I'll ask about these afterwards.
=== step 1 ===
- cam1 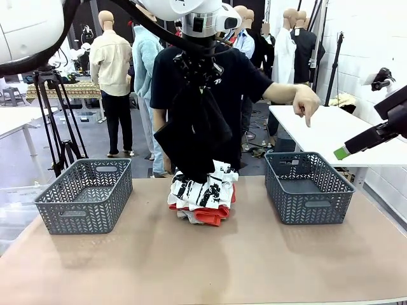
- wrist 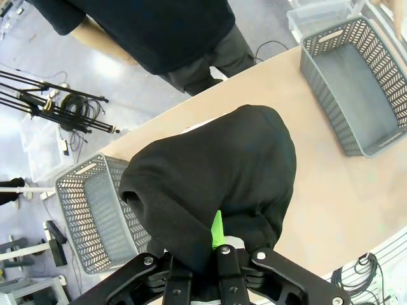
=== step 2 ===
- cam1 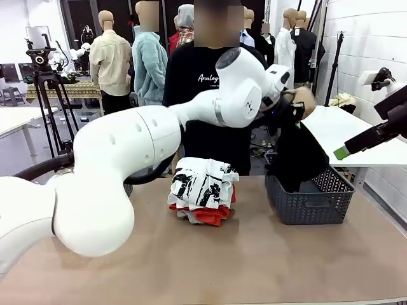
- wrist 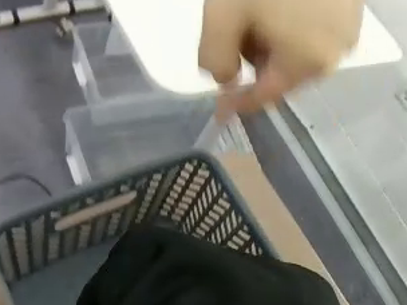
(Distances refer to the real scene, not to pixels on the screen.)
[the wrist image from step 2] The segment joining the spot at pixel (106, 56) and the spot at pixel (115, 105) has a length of 1 ft.
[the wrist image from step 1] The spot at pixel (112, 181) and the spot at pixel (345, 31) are 2 ft apart.
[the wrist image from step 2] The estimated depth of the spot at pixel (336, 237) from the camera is 6 ft.
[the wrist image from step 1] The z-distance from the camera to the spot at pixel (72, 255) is 6 ft.
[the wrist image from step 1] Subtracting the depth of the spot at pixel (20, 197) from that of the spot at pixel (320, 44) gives -5 ft.
